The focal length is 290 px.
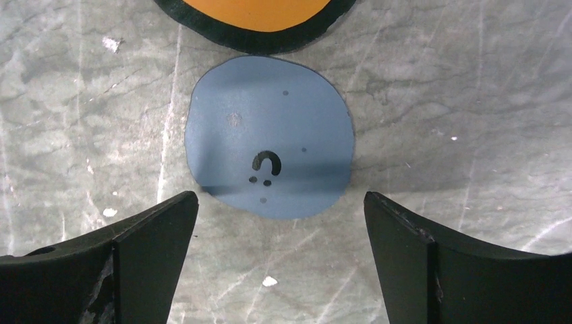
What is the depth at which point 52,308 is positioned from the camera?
0.062m

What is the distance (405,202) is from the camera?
161mm

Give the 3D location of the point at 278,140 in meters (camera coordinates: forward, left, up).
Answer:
(0.143, 0.006, 0.010)

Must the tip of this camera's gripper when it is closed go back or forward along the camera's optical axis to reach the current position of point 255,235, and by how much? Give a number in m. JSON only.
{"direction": "forward", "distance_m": 0.025}

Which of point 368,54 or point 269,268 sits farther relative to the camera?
point 269,268

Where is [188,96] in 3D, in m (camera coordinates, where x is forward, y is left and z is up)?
(0.133, 0.047, 0.029)

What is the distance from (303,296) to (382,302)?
0.185ft

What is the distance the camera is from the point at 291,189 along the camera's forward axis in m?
0.157

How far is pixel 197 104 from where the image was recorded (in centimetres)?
13.4

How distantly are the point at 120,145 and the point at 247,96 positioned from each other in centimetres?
7.1

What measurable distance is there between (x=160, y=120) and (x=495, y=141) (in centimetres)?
16.2

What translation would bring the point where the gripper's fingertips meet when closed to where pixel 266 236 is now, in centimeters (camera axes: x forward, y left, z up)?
(2.6, 0.9, -2.7)

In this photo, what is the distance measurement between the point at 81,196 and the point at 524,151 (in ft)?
0.771

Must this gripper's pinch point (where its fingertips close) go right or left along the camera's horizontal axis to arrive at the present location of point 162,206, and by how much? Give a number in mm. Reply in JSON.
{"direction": "left", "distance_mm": 47}

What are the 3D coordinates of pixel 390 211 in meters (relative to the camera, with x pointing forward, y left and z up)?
(0.111, -0.037, -0.019)

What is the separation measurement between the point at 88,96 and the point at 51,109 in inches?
0.81

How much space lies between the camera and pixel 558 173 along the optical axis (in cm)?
15.0

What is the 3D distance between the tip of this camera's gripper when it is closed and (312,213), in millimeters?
27

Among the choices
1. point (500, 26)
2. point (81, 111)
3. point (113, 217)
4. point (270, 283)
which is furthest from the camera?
point (270, 283)

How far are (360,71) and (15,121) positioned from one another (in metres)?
0.165

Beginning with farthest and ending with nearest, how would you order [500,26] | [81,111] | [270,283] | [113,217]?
1. [270,283]
2. [113,217]
3. [81,111]
4. [500,26]

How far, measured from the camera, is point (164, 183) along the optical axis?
0.157m

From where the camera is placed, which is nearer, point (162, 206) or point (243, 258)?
point (162, 206)

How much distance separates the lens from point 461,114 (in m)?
0.135

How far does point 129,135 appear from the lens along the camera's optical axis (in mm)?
143

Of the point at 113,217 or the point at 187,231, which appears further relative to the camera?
the point at 113,217

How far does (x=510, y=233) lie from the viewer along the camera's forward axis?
0.171 meters
